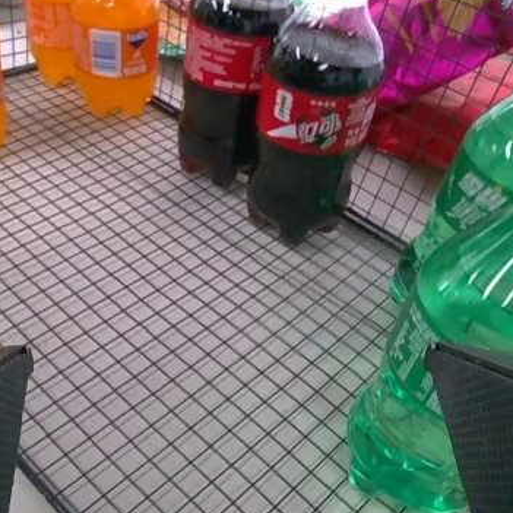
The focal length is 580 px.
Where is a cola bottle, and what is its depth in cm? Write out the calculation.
Position in the image: (323, 73)
Endpoints: (260, 94), (370, 121)
Apparent span = √((370 - 260)² + (121 - 94)²) = 113 px
Physical span ≈ 5.8 cm
Depth = focal length · physical span / apparent span = 580 · 5.8 / 113 = 29.8 cm
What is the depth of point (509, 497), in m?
0.077
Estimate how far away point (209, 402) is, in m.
0.276
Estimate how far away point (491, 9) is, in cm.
38.8
